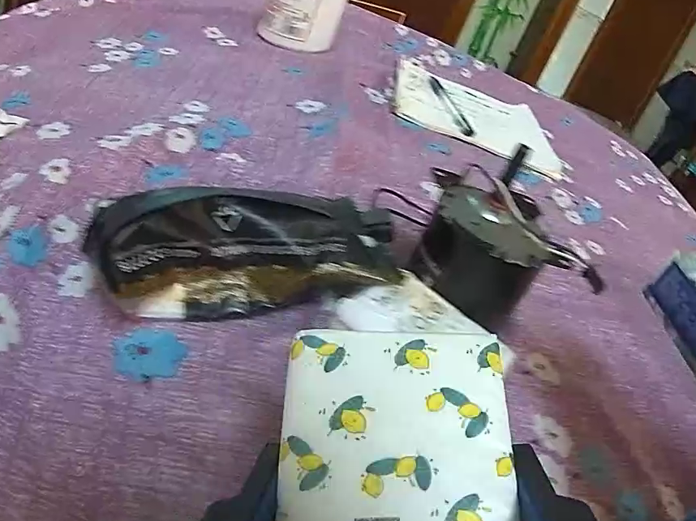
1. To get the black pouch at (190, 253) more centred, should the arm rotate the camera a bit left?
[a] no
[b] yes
[b]
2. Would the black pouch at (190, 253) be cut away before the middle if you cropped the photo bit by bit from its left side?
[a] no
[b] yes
[b]
